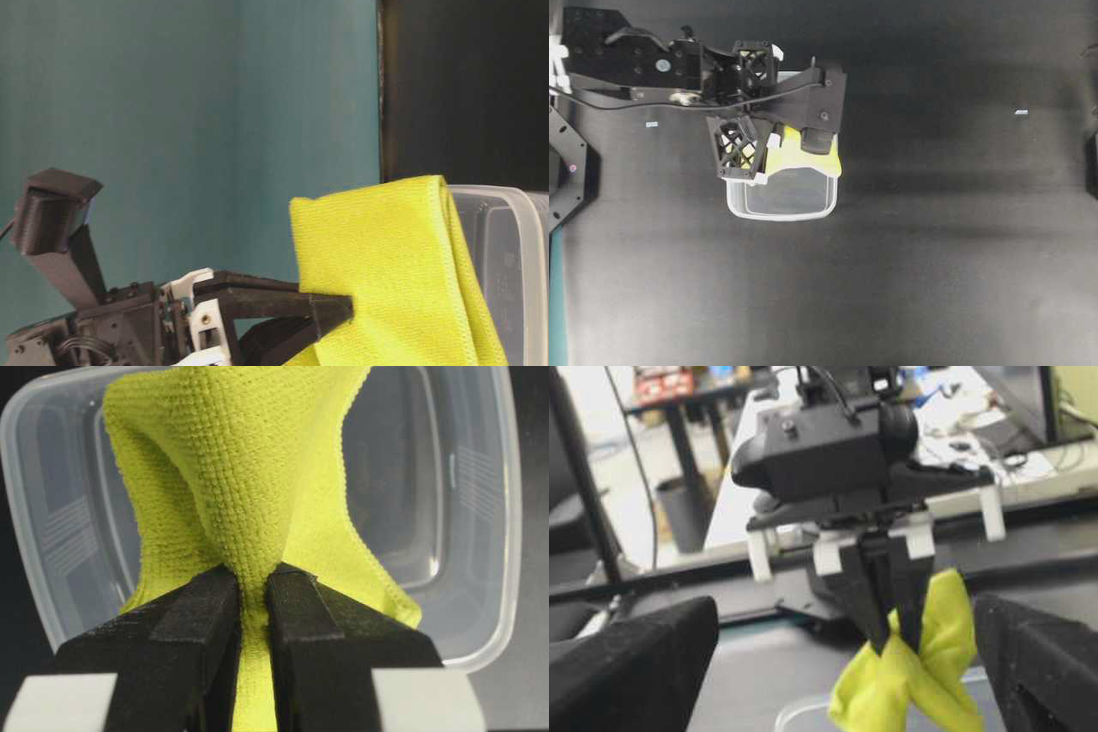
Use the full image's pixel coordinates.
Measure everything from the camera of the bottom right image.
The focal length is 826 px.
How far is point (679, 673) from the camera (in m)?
0.145
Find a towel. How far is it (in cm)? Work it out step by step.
Pixel: (904, 681)
Edge pixels: (830, 699), (964, 685)
Size in the image = √((964 − 830)² + (699 − 685)²) = 135 px
True size ≈ 6.7 cm
Distance = focal length × true size / size in the image = 826 × 6.7 / 135 = 41.0 cm
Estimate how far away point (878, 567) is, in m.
0.475
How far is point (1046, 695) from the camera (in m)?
0.131
